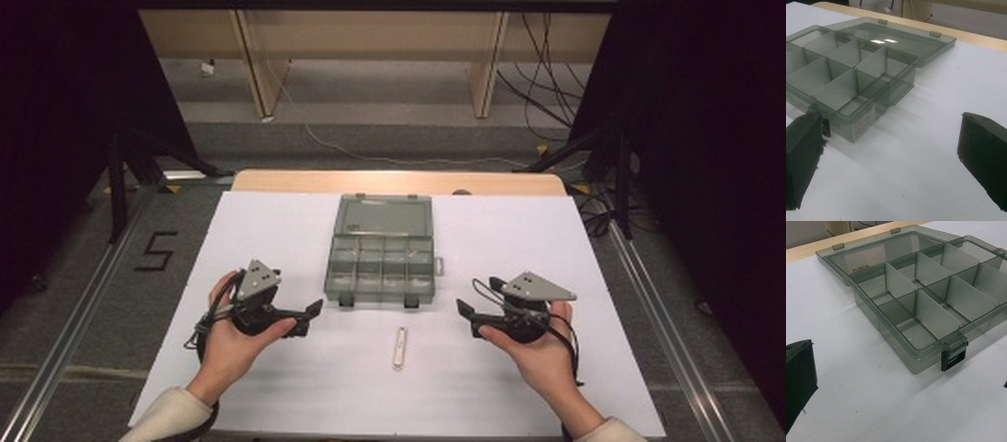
farther from camera: point <994, 14> or point <863, 57>? Reply in plain English.
Answer:
Point <994, 14>, by depth.
What depth does the camera see point <884, 196> at? Reply in plain English.
Answer:
About 0.169 m.
Tell me the distance between the camera and point <826, 99>. Reply in plain English.
Answer:
Approximately 0.209 m.
